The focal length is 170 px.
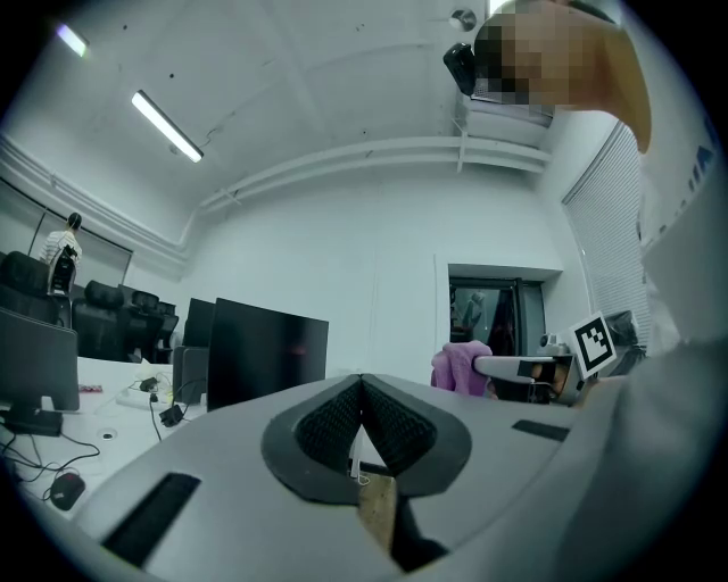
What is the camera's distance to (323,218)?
1844 millimetres

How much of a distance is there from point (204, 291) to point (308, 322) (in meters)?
2.58

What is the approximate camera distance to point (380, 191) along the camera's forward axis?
1.75m

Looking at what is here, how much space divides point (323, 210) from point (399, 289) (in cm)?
128.7

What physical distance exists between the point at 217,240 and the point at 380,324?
9.992 feet

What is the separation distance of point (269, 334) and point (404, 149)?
2.23 m

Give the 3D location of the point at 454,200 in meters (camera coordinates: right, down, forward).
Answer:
(0.944, -0.915, 1.510)

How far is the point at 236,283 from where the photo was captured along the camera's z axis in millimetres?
1969

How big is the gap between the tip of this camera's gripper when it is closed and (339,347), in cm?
138.8

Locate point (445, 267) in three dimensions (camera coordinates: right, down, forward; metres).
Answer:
(0.688, -0.187, 1.326)

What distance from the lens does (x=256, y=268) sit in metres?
1.93

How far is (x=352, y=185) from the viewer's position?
1.89 meters

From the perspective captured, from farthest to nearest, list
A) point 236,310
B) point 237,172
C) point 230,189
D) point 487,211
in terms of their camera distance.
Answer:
point 237,172 > point 230,189 > point 487,211 > point 236,310

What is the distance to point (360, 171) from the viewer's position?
6.348 feet

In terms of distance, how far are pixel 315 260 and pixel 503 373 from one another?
5.665 feet

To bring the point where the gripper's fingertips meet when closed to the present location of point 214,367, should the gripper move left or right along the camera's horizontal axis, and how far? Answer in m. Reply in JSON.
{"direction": "left", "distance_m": 0.456}

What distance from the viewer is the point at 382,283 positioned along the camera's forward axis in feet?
4.79

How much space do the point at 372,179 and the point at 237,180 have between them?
2.35 meters

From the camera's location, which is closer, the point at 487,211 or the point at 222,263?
the point at 487,211

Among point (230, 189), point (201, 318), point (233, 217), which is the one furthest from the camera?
point (233, 217)

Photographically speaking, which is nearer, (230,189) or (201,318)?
(201,318)

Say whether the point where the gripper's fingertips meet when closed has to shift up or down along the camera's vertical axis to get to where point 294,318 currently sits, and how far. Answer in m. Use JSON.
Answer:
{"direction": "down", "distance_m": 0.073}

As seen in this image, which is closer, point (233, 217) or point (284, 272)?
point (284, 272)

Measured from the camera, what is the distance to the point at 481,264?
1276 millimetres

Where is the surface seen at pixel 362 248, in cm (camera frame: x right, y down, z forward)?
(0.7, -40.1, 160.6)

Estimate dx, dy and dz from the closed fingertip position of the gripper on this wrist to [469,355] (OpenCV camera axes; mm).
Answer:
(140, 36, 96)

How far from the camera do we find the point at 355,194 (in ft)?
6.00
